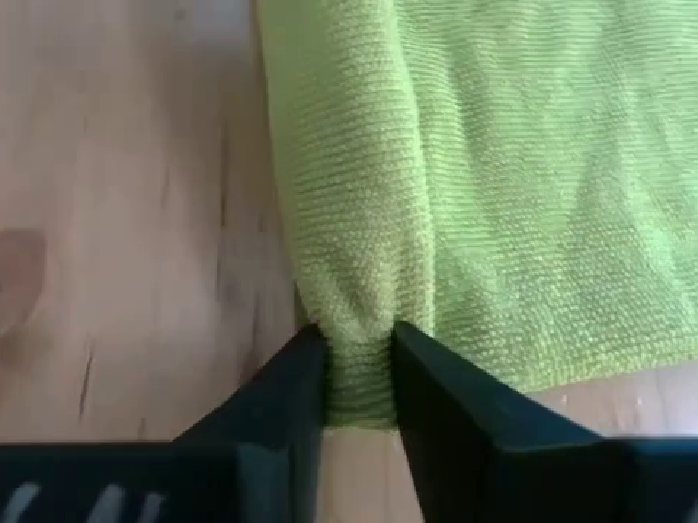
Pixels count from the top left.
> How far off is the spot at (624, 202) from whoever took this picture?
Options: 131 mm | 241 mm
131 mm
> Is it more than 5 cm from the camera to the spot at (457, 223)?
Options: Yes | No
Yes
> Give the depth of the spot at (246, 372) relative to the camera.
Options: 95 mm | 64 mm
95 mm
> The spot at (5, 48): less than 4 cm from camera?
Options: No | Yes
No
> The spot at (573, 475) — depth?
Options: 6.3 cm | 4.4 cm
4.4 cm
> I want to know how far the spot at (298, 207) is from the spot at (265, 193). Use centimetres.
0.8 cm
